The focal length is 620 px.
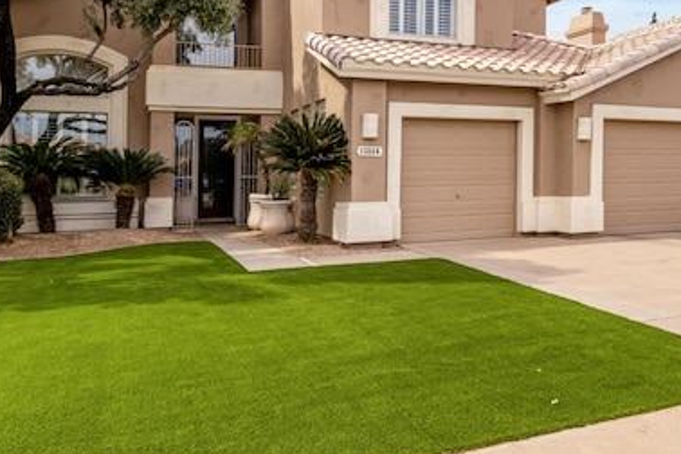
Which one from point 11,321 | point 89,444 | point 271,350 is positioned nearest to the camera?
point 89,444

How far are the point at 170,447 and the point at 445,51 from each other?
10584 millimetres

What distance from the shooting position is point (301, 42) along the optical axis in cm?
1421

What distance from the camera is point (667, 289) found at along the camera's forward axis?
7.94m

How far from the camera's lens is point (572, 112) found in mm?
12406

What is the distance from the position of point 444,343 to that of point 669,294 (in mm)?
3639

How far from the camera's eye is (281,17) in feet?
51.7

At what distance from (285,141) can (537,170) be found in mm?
5373

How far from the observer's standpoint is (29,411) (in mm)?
4608

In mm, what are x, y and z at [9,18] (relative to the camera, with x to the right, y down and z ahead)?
(-6938, -4415, 13112)

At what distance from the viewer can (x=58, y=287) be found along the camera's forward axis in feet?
29.2

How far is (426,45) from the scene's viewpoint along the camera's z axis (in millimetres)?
13041

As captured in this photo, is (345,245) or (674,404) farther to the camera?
(345,245)

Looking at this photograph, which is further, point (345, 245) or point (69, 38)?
point (69, 38)

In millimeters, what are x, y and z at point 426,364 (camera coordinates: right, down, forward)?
(739, 1156, 5325)

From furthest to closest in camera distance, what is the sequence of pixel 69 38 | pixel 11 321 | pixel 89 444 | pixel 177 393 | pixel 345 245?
1. pixel 69 38
2. pixel 345 245
3. pixel 11 321
4. pixel 177 393
5. pixel 89 444

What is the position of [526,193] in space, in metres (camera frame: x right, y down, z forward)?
(3.97, -0.72, 12.82)

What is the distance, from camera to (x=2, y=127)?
1333cm

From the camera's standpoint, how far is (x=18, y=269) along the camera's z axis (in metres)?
10.4

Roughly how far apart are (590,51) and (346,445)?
13943mm

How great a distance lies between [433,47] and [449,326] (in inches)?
322

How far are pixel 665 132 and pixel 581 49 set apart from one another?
3.27 metres

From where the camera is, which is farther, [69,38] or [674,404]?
[69,38]
